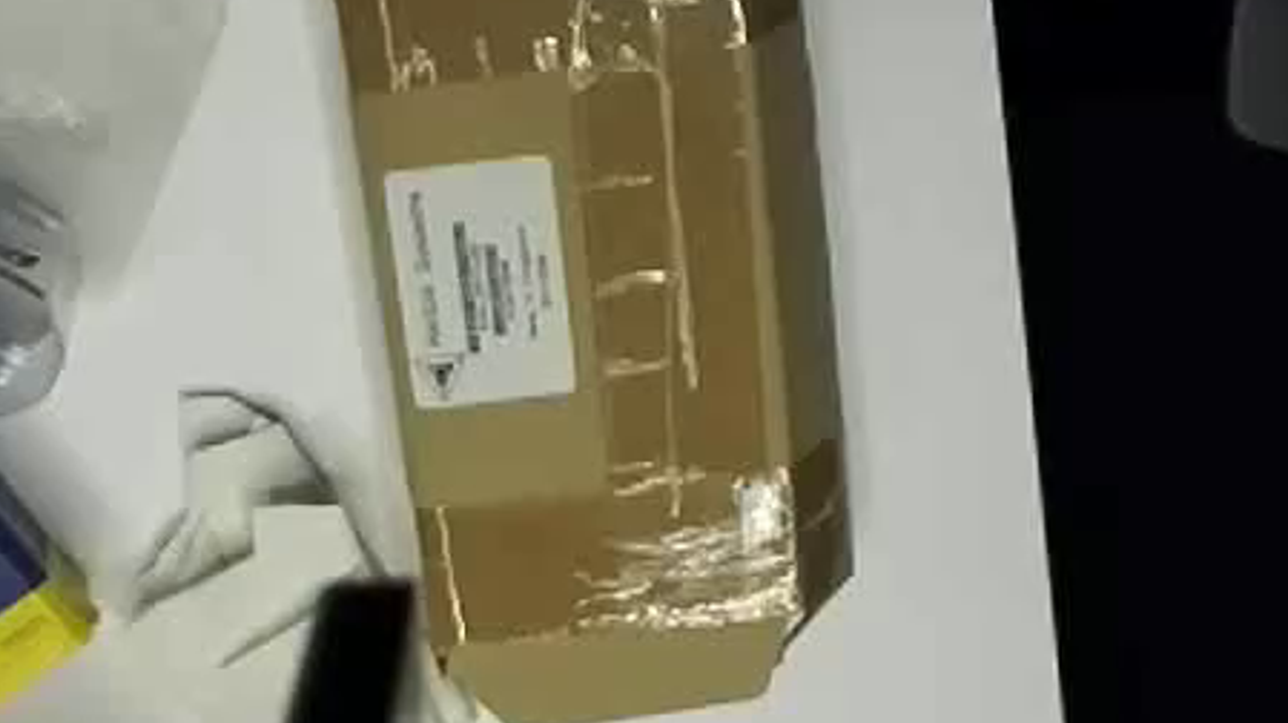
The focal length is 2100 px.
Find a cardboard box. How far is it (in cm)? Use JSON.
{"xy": [600, 213], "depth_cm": 63.9}
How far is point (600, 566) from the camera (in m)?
0.680
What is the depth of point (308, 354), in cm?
70.0
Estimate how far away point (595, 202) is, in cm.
63.7
